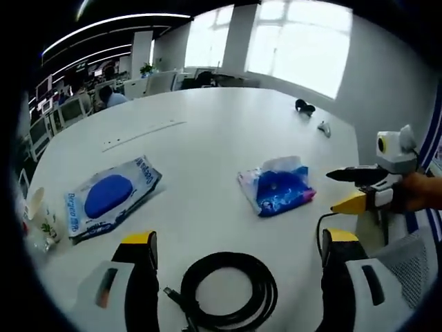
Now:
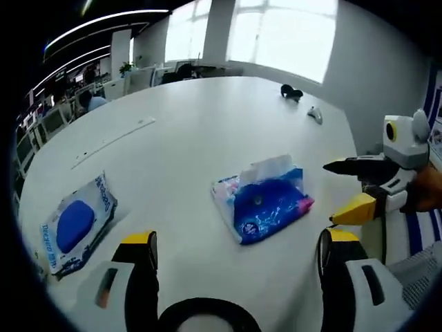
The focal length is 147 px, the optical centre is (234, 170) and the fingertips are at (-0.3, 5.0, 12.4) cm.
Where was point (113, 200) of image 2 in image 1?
[157, 174]
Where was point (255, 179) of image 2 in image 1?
[272, 169]
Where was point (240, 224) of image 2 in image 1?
[260, 200]
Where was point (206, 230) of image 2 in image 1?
[233, 203]
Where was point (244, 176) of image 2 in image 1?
[266, 165]
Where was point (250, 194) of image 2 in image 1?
[268, 179]
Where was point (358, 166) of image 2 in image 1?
[355, 173]
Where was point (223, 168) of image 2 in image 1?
[245, 163]
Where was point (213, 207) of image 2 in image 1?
[238, 188]
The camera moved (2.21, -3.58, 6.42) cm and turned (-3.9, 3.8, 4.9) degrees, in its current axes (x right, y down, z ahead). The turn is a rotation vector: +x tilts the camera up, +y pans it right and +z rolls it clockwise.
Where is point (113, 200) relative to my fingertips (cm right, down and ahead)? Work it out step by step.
Match in image 1: (157, 174)
Lens distortion: too large to triangulate
Estimated depth ≈ 14.9 cm
Right of the camera ≈ -16.8 cm
Down from the camera ≈ 4.1 cm
From the fingertips = (right, down, depth) - fingertips = (-16.8, 4.1, 14.9) - (-0.3, 5.0, 12.4) = (-16.5, -0.9, 2.5) cm
Between the fingers? no
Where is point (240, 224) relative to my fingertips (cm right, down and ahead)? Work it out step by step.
Match in image 1: (260, 200)
Lens distortion: too large to triangulate
Estimated depth ≈ 17.0 cm
Right of the camera ≈ 0.8 cm
Down from the camera ≈ 6.5 cm
From the fingertips = (right, down, depth) - fingertips = (0.8, 6.5, 17.0) - (-0.3, 5.0, 12.4) = (1.1, 1.5, 4.6) cm
Between the fingers? no
